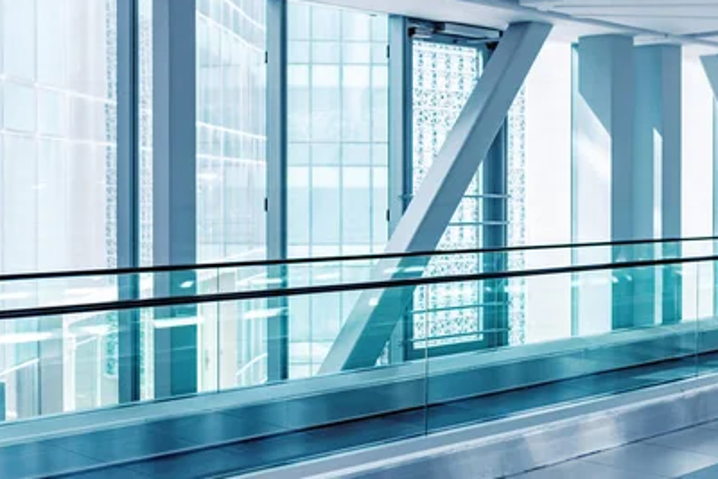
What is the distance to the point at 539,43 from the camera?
1340cm

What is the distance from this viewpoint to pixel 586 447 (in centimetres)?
628

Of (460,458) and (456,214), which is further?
(456,214)

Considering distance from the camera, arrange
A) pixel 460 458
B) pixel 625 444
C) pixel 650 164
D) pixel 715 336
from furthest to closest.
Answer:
pixel 650 164, pixel 715 336, pixel 625 444, pixel 460 458

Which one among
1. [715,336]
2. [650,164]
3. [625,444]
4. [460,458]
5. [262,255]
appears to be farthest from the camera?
[650,164]

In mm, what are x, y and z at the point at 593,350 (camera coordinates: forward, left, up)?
(7957, -1628, -773)

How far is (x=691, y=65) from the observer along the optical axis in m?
22.0

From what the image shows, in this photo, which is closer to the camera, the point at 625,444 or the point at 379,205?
the point at 625,444

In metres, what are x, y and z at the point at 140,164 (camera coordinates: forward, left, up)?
(11.31, 2.13, 0.74)

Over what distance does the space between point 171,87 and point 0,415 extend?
4.59 meters

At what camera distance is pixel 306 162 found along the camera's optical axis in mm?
13136

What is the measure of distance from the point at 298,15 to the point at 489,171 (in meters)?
3.61

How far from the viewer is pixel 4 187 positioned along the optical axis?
12.4m

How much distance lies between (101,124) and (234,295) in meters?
7.38

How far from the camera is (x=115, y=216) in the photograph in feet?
36.8

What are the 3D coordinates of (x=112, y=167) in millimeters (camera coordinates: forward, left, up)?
(11406, 2430, 708)

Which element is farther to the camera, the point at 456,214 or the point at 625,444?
the point at 456,214

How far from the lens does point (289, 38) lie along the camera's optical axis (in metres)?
12.7

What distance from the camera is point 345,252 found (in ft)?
45.5

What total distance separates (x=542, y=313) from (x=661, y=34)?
788 cm

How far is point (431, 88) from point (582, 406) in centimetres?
835

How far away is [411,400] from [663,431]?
6.24 feet

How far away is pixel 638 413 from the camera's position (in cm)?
666
